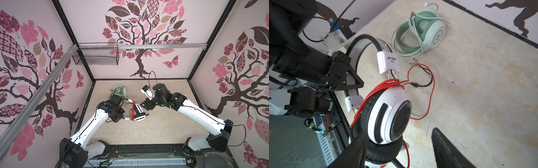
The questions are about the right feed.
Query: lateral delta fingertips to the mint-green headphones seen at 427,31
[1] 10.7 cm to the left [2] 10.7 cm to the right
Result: 2
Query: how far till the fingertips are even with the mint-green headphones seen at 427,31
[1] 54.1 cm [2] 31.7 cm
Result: 2
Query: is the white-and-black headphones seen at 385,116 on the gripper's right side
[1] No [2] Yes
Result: 1
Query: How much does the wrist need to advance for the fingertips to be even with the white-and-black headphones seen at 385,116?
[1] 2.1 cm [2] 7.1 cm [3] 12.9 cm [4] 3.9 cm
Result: 4
